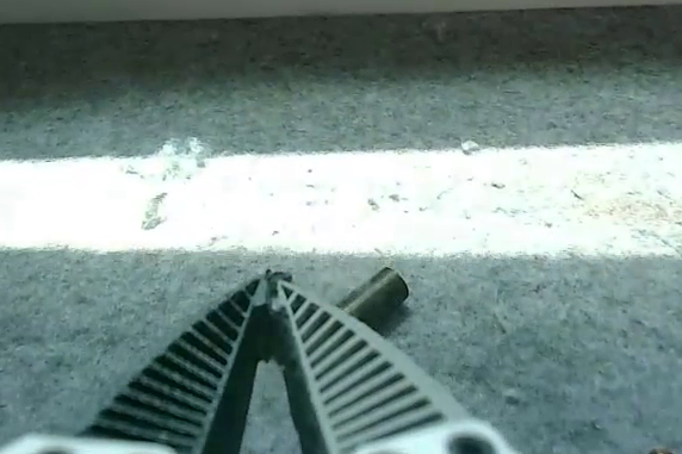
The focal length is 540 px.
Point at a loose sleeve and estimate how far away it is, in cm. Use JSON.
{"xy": [378, 292], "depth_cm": 23.7}
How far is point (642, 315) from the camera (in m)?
0.244
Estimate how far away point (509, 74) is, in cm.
38.2
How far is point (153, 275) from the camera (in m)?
0.263
